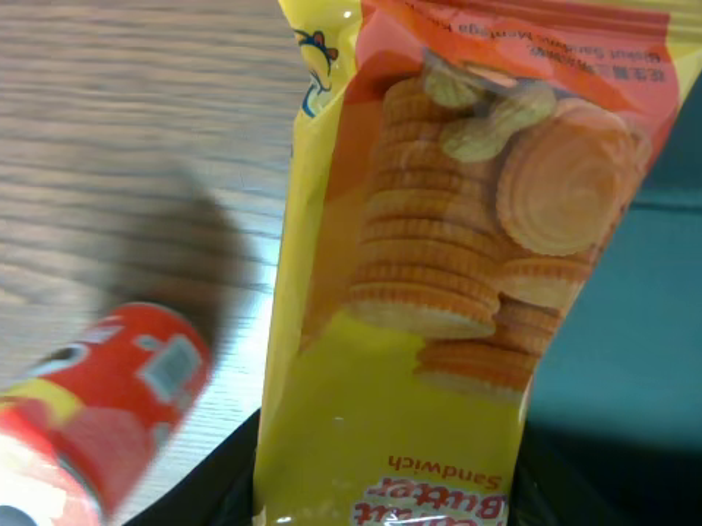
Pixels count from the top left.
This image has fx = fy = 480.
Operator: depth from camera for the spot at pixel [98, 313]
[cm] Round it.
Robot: Roughly 26cm.
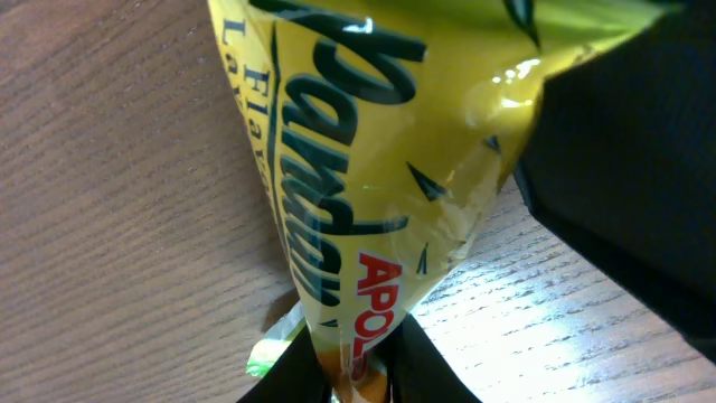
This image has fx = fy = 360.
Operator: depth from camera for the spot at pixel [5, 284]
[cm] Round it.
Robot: Roughly 13cm.
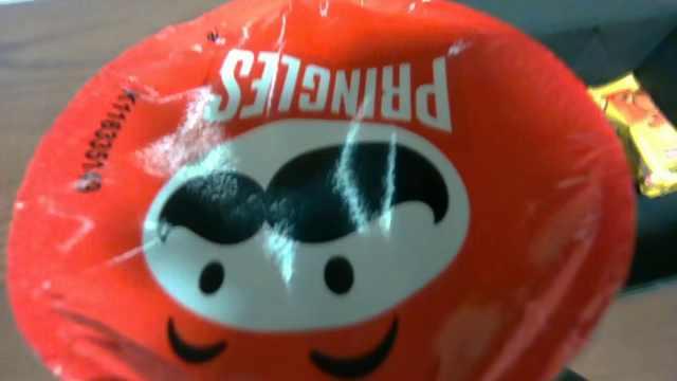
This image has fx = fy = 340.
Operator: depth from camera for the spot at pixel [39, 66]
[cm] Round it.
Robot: Roughly 35cm.
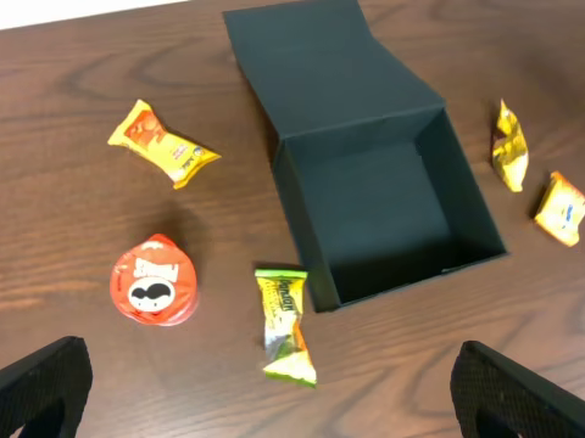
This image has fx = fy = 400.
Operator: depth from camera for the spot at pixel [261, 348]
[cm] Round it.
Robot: Roughly 43cm.
